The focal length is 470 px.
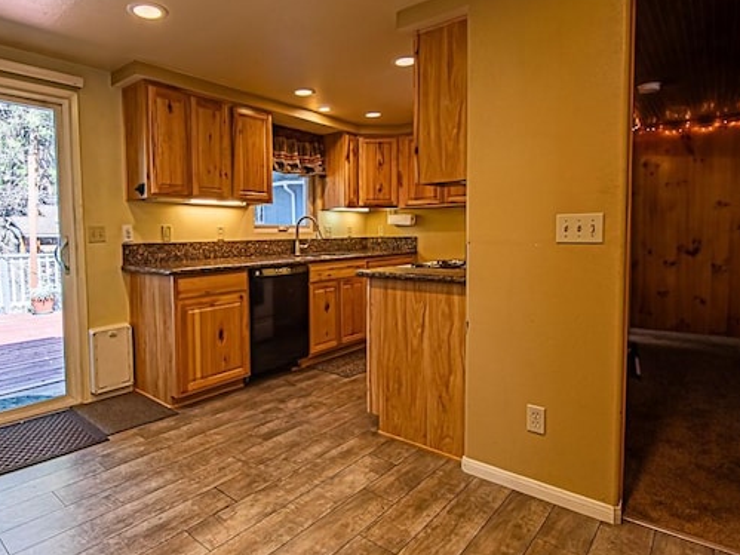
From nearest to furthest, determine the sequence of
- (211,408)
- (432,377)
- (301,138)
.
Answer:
1. (432,377)
2. (211,408)
3. (301,138)

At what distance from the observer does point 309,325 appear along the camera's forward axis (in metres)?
3.96

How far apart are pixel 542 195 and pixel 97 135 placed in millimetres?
2889

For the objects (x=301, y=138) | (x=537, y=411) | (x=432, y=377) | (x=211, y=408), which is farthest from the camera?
(x=301, y=138)

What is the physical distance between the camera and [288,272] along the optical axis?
148 inches

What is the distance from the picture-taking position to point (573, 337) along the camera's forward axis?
2.03 metres

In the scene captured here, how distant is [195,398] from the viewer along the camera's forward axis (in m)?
3.18

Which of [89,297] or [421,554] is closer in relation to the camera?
[421,554]

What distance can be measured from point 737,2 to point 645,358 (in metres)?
3.06

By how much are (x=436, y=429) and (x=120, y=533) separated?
1511 mm

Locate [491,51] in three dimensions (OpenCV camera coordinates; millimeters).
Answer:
(540, -1016, 2113)

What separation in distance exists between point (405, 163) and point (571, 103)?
321cm

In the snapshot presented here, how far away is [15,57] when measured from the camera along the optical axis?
105 inches

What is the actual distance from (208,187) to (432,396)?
2208 millimetres

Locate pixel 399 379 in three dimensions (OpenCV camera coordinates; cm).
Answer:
(16, 56, 266)

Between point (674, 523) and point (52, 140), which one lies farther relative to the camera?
point (52, 140)

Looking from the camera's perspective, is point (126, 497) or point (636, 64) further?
point (636, 64)

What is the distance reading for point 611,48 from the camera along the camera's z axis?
183 centimetres

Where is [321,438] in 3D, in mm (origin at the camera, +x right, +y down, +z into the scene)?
(-281, 895, 2677)

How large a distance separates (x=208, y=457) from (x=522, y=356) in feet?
5.36

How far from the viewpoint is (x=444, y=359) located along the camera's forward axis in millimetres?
2472

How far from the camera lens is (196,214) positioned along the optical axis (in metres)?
3.73

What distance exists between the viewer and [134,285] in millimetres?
3286
